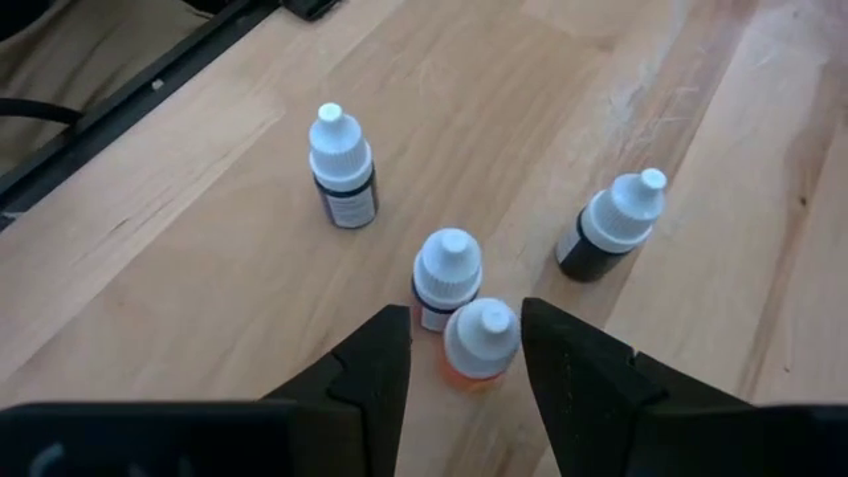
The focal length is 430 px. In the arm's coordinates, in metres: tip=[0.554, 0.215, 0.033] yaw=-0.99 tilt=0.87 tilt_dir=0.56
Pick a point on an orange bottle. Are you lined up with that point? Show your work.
Orange bottle: at (478, 341)
Where the gripper would land if lowered straight down: (468, 313)
Offset right in the picture: about 0.001 m
Offset up in the picture: about -0.011 m
Picture right, in the arm's axes = (cos(yaw), sin(yaw)) = (cos(-0.99), sin(-0.99)) = (0.549, -0.836)
Picture up, in the arm's axes = (-sin(yaw), cos(yaw)) = (0.836, 0.549)
Move = offset right * picture right + offset up * picture up = 0.001 * (0.549, -0.836) + (-0.011) * (0.836, 0.549) = (-0.009, -0.007) m
New position = tip + move = (0.554, 0.215) + (-0.009, -0.007) = (0.545, 0.208) m
Distance to move = sqrt((-0.009)^2 + (-0.007)^2) = 0.011 m
Lined up (within 0.02 m)? 0.011 < 0.02, so yes
